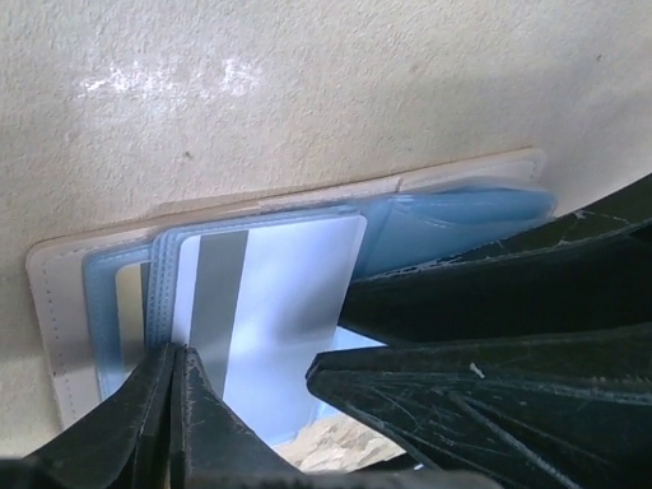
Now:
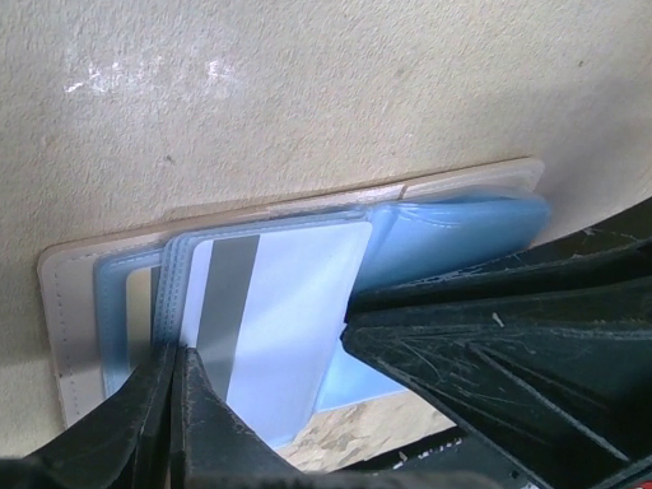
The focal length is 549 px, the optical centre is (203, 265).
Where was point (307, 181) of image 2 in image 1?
[323, 177]
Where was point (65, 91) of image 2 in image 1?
[87, 89]
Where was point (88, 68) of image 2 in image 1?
[109, 66]
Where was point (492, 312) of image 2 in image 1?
moved
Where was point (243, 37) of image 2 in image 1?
[259, 35]
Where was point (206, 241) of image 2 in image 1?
moved
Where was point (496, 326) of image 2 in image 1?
moved
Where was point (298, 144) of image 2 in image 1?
[314, 140]
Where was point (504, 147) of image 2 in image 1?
[522, 142]
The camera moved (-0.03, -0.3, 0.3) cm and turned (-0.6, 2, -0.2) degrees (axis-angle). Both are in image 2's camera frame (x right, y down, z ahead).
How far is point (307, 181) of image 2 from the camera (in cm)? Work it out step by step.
In image 1: (323, 177)
Lens distortion: small
Corrected for the turn = (323, 177) rotated by (0.6, -2, 0.2) degrees = (304, 172)
Parallax in y = 172 − 181 = -9 px, too small to triangulate
Estimated depth ≈ 14.2 cm
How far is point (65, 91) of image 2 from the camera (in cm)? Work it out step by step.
In image 1: (87, 89)
Lens distortion: small
Corrected for the turn = (87, 89) rotated by (0.6, -2, 0.2) degrees = (67, 81)
Parallax in y = 81 − 91 = -10 px
Pixels from centre = 81 − 265 = -184 px
Depth = (focal length × move down − pixels from centre × move ahead) ÷ parallax = (549 × (-0.3) − (-184) × 0.3) ÷ (-10) = (-164.7 − (-55.2)) ÷ (-10) = -109.5 ÷ (-10) = 10.9 cm
